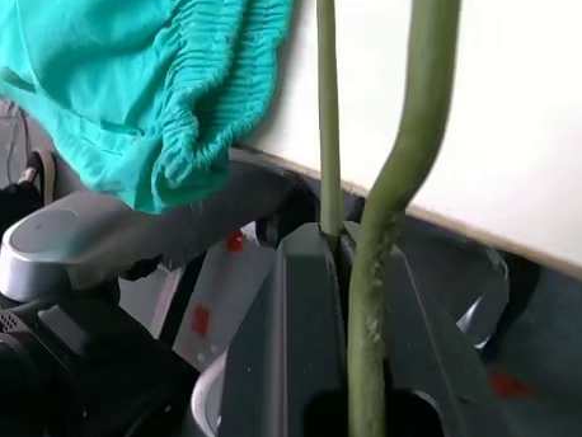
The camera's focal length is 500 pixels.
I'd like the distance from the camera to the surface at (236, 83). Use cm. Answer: about 17.4 cm
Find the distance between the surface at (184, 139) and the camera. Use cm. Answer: about 17.1 cm
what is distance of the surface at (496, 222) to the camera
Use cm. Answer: about 14.0 cm
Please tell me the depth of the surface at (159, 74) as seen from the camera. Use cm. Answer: about 17.6 cm
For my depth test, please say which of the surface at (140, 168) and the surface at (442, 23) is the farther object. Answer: the surface at (140, 168)
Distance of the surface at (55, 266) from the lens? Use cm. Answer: about 38.0 cm
